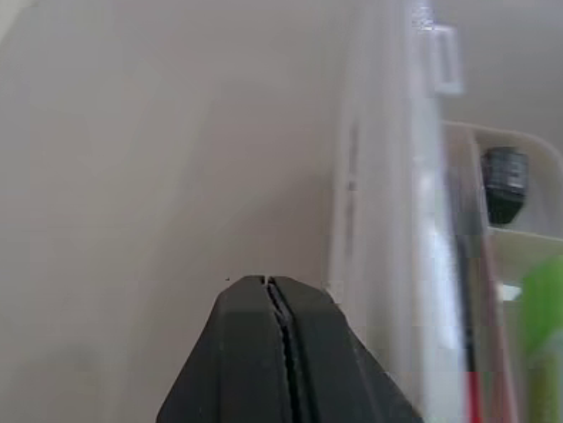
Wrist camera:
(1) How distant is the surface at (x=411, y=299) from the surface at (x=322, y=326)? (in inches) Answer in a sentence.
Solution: The Euclidean distance from the surface at (x=322, y=326) to the surface at (x=411, y=299) measures 1.1 in.
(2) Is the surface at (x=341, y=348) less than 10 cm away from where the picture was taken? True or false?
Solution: True
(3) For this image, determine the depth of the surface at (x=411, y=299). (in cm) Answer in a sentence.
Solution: The z-distance from the camera to the surface at (x=411, y=299) is 9.5 cm.
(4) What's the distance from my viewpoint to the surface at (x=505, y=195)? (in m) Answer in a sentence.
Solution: The surface at (x=505, y=195) sits 0.217 m from the camera.
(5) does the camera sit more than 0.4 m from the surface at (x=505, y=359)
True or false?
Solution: False
